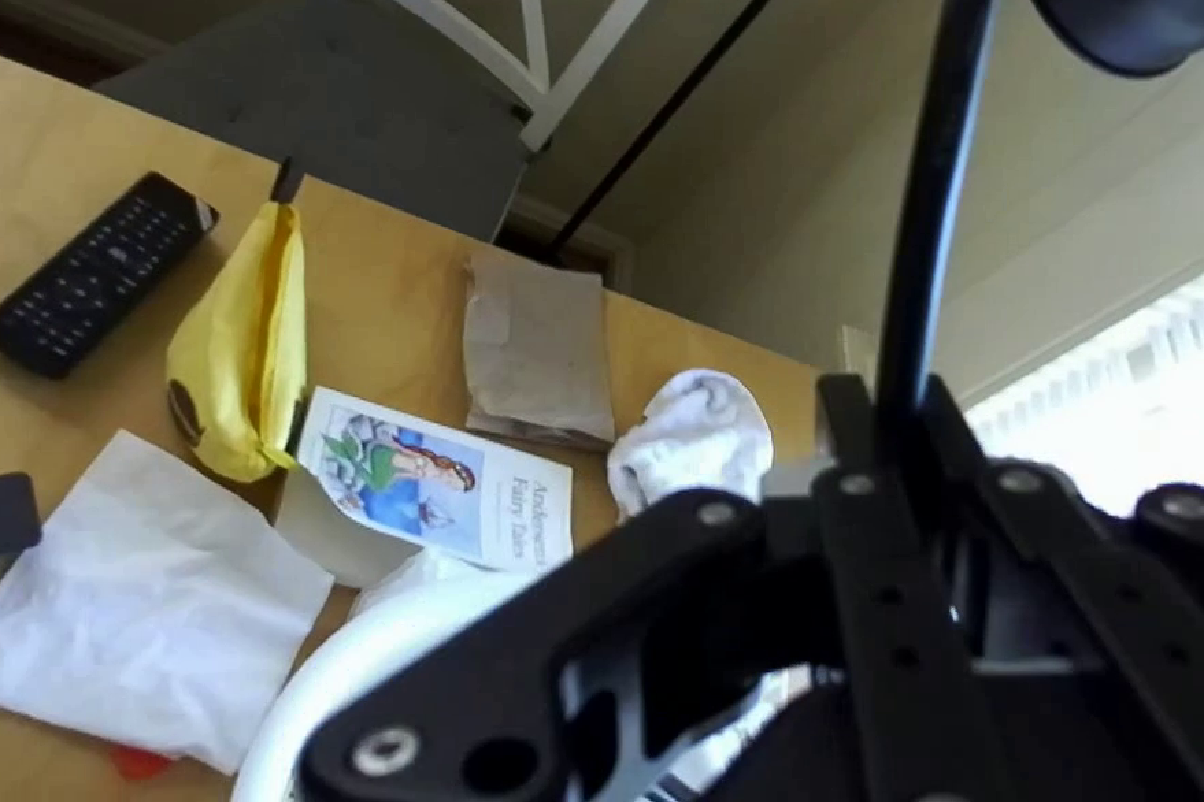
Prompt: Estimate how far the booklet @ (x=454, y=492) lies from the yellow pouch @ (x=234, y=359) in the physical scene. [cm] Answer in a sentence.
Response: The 3D distance between the yellow pouch @ (x=234, y=359) and the booklet @ (x=454, y=492) comes to 16.7 cm.

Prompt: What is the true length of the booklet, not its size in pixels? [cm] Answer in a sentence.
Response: The longest visible dimension of the booklet is 20.1 cm.

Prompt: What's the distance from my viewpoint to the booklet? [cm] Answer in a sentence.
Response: The range from the camera to the booklet is 69.5 cm.

